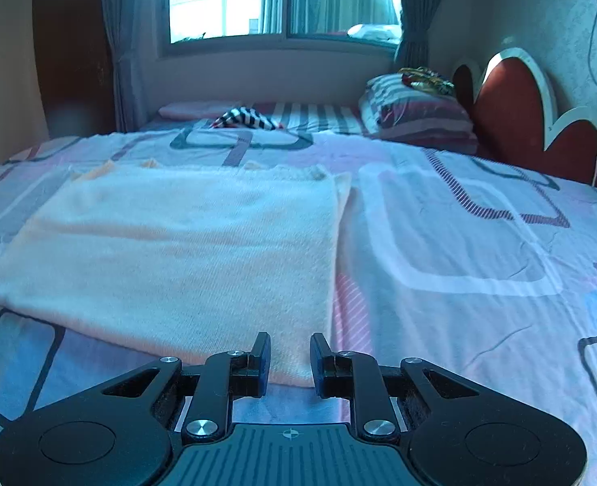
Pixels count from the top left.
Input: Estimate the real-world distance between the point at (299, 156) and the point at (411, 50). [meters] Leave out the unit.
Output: 1.774
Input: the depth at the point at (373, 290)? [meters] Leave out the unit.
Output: 0.240
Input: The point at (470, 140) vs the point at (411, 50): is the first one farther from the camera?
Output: Nope
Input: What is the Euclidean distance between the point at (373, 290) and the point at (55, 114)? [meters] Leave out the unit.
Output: 2.961
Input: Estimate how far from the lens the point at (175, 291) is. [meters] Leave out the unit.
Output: 0.224
